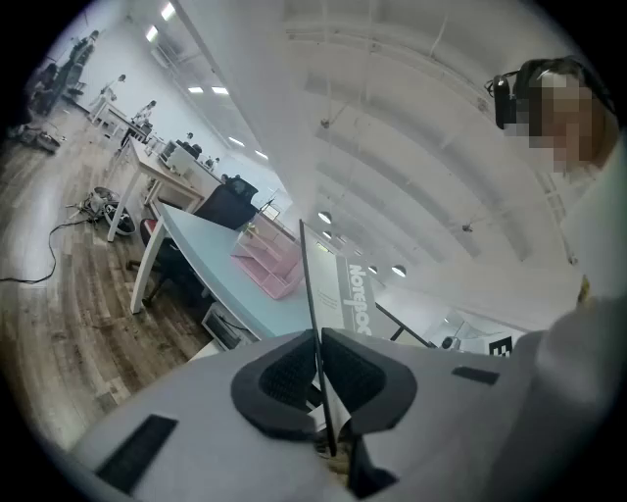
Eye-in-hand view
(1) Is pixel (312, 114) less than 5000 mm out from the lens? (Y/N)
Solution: Y.
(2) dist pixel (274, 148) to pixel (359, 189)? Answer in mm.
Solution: Roughly 2702 mm.
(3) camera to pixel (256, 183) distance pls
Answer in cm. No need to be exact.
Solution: It's about 524 cm away.
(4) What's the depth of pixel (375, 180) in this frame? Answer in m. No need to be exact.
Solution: It's about 3.57 m away.
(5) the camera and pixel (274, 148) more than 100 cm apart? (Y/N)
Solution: Y.
